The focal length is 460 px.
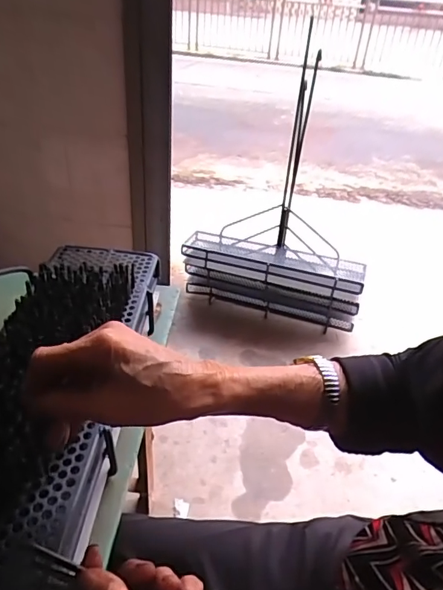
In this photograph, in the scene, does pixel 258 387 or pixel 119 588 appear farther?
pixel 258 387

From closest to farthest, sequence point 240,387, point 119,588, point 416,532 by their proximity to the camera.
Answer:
1. point 119,588
2. point 240,387
3. point 416,532

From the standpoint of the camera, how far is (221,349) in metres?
1.57

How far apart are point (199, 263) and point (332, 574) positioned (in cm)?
127.7

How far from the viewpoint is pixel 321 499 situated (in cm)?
113.4

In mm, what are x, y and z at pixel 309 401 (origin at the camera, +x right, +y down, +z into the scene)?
(73, 88, 379)

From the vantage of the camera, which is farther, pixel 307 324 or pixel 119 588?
pixel 307 324

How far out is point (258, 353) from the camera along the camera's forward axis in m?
1.54

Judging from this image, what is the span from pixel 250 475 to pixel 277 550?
0.74 metres

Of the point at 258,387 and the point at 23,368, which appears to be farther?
the point at 23,368

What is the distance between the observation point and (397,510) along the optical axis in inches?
43.00

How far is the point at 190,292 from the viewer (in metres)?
1.76

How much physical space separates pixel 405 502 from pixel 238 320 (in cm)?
81.4

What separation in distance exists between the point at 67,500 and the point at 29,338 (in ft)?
0.54

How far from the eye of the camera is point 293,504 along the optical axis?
1.12 m

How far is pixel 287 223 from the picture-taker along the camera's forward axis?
1.57m

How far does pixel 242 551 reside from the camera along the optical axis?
47.8 centimetres

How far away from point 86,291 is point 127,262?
0.448ft

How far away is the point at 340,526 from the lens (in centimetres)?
48.4

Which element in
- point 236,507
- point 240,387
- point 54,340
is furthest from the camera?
point 236,507

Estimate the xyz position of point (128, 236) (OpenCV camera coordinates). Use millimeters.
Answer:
(-326, -205, 1617)

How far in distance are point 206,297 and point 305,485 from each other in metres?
0.81

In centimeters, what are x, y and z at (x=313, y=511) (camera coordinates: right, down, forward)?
(22.2, 52.3, 110.6)
